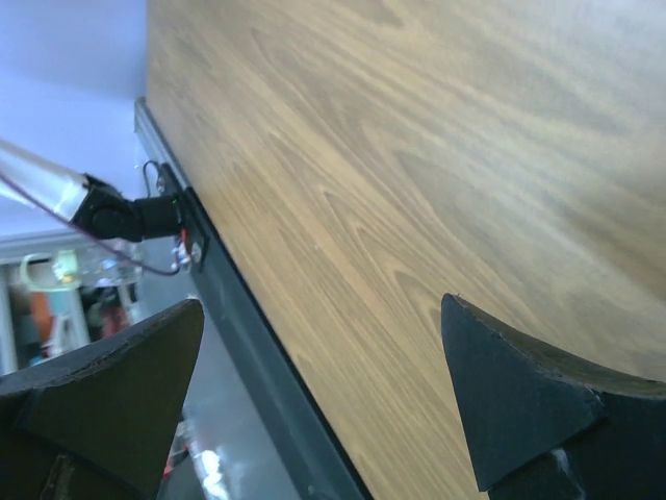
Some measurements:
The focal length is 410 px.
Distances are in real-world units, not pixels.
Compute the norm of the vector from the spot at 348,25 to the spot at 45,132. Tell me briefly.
roughly 69.4 centimeters
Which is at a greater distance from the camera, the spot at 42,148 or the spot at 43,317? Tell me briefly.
The spot at 43,317 is further.
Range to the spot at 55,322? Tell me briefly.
I'd estimate 226.7 centimeters.
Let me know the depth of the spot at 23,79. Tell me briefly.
Its depth is about 65.2 centimeters.
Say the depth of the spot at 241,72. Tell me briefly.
Maybe 39.9 centimeters.
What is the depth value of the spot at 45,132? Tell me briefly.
I'd estimate 72.1 centimeters.
